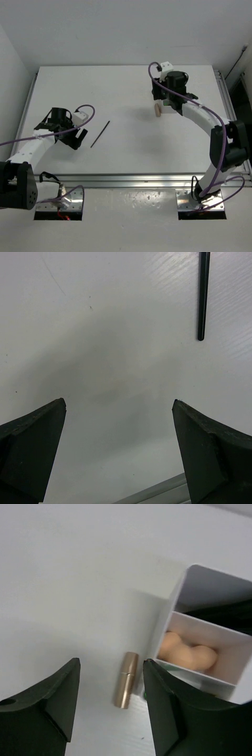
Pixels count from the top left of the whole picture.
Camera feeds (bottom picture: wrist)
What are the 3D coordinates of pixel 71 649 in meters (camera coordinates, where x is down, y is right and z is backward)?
(0.030, -0.083, -0.311)

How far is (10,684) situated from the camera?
0.294 meters

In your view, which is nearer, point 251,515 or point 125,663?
point 125,663

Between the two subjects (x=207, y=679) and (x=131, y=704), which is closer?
(x=207, y=679)

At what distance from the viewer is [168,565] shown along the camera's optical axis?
350mm

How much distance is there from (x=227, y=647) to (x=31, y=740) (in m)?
0.259

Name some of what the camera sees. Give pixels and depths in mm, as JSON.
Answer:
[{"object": "white box", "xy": [174, 617], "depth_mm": 226}]

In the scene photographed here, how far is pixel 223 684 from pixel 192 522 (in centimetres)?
28.6

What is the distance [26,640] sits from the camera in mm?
310

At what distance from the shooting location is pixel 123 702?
29.0 centimetres

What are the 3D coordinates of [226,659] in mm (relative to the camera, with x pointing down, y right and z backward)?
(36, 125, -263)

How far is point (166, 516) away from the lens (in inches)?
14.58

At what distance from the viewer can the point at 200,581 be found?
228 millimetres

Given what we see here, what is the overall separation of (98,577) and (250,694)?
0.295 metres

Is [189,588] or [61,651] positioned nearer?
[189,588]

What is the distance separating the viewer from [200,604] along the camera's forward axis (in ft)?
0.896

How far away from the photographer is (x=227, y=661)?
10.17 inches

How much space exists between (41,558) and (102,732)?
292mm
